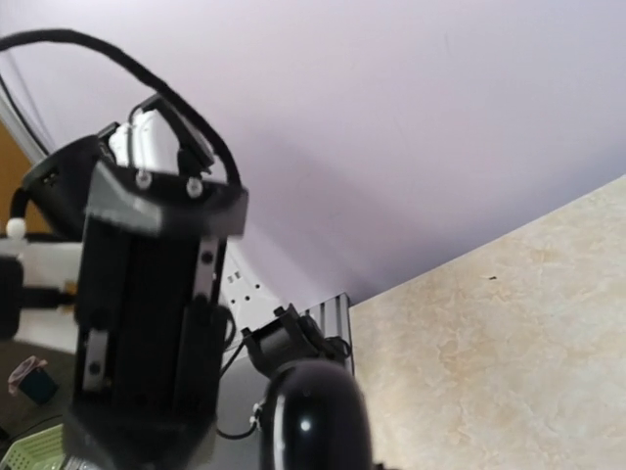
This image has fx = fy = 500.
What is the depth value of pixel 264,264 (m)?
Roughly 0.831 m.
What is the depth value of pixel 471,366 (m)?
Roughly 0.565 m.
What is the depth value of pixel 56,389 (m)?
Roughly 3.013 m.
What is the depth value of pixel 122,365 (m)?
Roughly 0.207 m.
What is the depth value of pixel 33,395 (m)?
Roughly 2.985 m.
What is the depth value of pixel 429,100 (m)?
Roughly 0.701 m.
